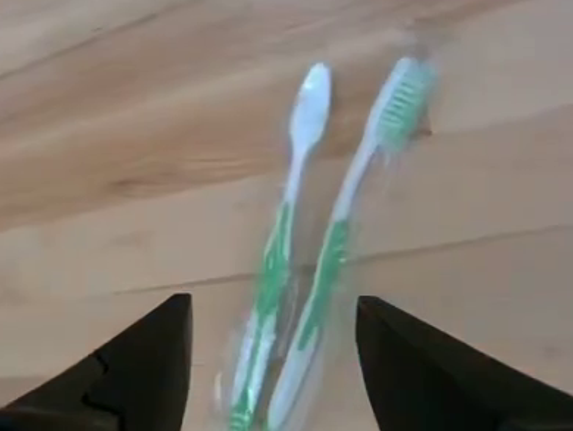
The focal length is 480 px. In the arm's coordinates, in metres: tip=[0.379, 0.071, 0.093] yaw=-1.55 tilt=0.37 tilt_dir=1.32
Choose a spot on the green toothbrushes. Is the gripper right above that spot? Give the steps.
Green toothbrushes: pixel (269, 278)
Spot straight below the gripper: (339, 216)
Error right in the picture ~ -0.030 m
Error up in the picture ~ -0.031 m
Picture right, in the arm's axes = (cos(yaw), sin(yaw)) = (cos(-1.55), sin(-1.55)) = (0.021, -1.000)
Picture up, in the arm's axes = (-sin(yaw), cos(yaw)) = (1.000, 0.021)
Move = error right * picture right + error up * picture up = -0.030 * (0.021, -1.000) + (-0.031) * (1.000, 0.021) = (-0.032, 0.029) m
New position = tip + move = (0.379, 0.071) + (-0.032, 0.029) = (0.347, 0.100) m
Distance to move = sqrt((-0.032)**2 + 0.029**2) = 0.043 m
Lined up (within 0.02 m)? 0.043 >= 0.02, so no
